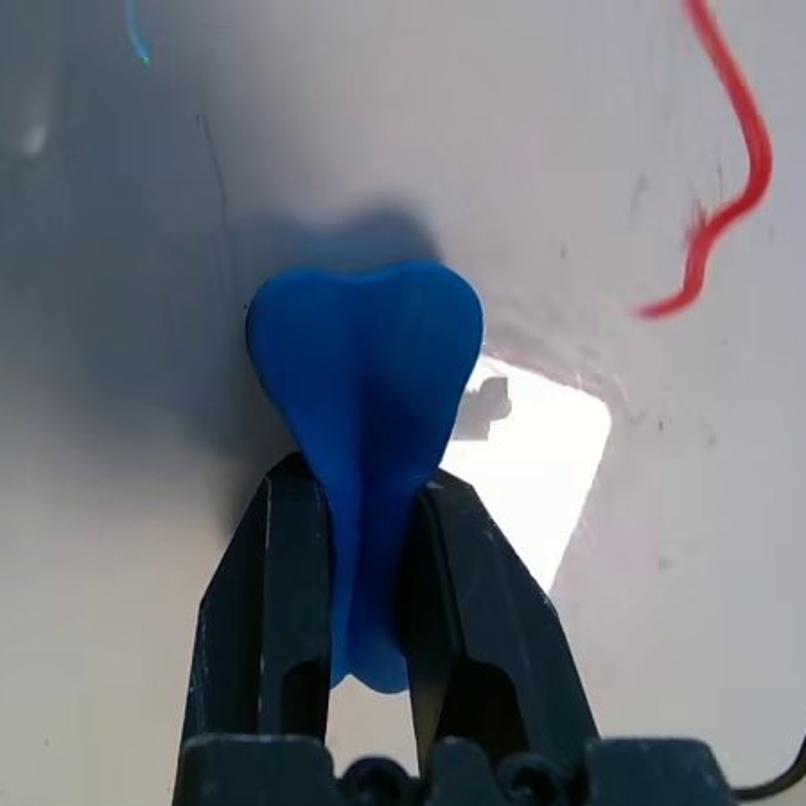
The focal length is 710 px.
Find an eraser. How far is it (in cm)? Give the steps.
Location: (368, 386)
Endpoints: (361, 272), (390, 692)
Size in pixels = √((390 − 361)² + (692 − 272)²) = 421 px
Actual size ≈ 6.9 cm
Distance = focal length × actual size / size in pixels = 710 × 6.9 / 421 = 11.6 cm
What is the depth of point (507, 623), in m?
0.084
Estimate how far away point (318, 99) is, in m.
0.105
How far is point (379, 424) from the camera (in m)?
0.108
